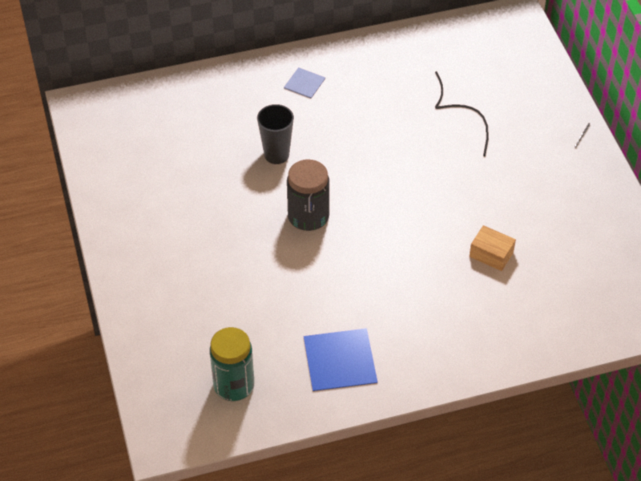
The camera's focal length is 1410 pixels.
> What's the camera depth reading for the tile at (x=304, y=82)?
Approximately 9.0 feet.
> Estimate how far from the lens the block at (x=492, y=248) is.
The block at (x=492, y=248) sits about 8.0 feet away.
> Looking at this photo, what's the depth of the jar at (x=308, y=195)?
That's 8.0 feet.
> Does pixel (x=129, y=430) lie beyond 5 feet of the camera?
Yep
> how far away is pixel (x=221, y=175) from the camera in this shot
Somewhere near 8.5 feet.
> Please identify which of pixel (x=232, y=377) and pixel (x=103, y=155) is nearest the camera.
Looks like pixel (x=232, y=377).
> Depth comparison between pixel (x=35, y=107) and pixel (x=264, y=119): which is farther?
Pixel (x=35, y=107) is the farther one.
